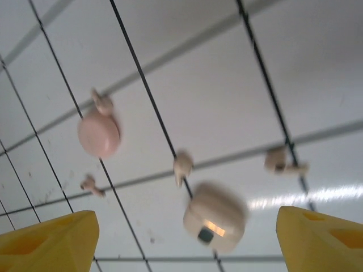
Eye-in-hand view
> Compute the lateral displacement of the charging case at (99, 135) from the center of the fingertips.
8.8cm to the left.
> After a 7cm push forward along its pointing axis, is the end effector still shy of the charging case at (99, 135)? (Y/N)
Y.
